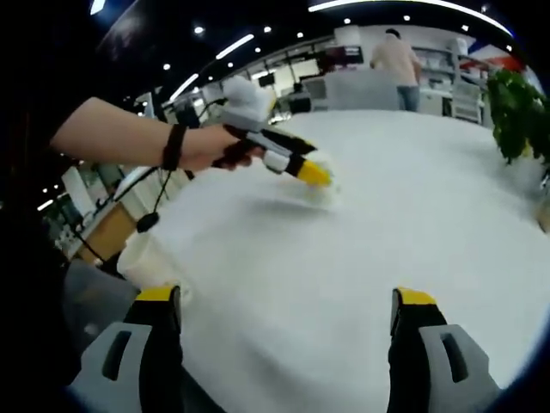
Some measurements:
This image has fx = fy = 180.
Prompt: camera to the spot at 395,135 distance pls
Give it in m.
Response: approx. 0.486 m

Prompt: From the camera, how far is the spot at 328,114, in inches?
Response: approx. 35.3 in

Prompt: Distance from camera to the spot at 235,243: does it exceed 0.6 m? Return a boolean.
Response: false

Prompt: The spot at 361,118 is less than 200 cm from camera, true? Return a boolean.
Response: true

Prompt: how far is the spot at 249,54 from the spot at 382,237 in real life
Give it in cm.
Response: approx. 616.8 cm

